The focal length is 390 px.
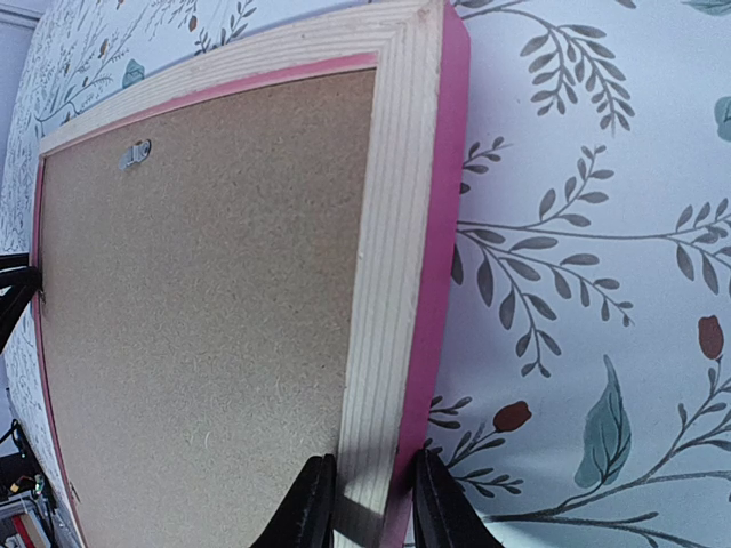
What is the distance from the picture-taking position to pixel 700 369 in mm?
61

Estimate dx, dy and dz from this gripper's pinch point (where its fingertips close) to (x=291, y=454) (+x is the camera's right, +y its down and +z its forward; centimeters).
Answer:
(-2.4, 0.2, 1.2)

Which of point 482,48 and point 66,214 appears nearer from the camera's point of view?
point 482,48

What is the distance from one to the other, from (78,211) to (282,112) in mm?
171

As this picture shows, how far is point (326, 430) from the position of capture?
9.8 cm

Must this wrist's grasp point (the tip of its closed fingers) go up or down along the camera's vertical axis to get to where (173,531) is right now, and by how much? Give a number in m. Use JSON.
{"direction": "down", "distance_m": 0.081}

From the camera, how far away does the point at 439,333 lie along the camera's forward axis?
0.291ft

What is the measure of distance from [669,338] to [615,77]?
0.193ft

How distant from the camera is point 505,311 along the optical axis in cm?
8.4

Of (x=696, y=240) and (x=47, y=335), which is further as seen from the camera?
(x=47, y=335)

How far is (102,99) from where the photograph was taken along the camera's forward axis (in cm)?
19.3

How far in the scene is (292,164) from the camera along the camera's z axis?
0.101 metres

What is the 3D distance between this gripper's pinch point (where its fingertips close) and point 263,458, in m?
0.039

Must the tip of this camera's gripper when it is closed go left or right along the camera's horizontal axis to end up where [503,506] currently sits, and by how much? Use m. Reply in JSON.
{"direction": "right", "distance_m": 0.034}

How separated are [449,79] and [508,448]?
86 millimetres

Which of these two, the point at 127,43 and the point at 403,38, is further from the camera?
the point at 127,43

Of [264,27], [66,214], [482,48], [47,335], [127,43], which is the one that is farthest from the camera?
[47,335]

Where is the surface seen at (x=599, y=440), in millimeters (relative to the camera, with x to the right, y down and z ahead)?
(53, 39, 73)

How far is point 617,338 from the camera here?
7.1cm

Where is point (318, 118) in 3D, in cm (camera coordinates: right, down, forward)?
(-1.3, -4.0, 9.6)

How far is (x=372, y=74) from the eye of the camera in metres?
0.088

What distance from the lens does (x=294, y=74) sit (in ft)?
0.319

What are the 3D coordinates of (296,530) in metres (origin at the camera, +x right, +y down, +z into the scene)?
(-0.013, 0.048, 0.060)

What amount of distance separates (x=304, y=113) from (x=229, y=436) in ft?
0.346

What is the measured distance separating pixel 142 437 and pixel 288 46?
178mm

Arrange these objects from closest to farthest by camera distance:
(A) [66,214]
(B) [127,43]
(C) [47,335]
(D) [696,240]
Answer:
(D) [696,240] < (B) [127,43] < (A) [66,214] < (C) [47,335]
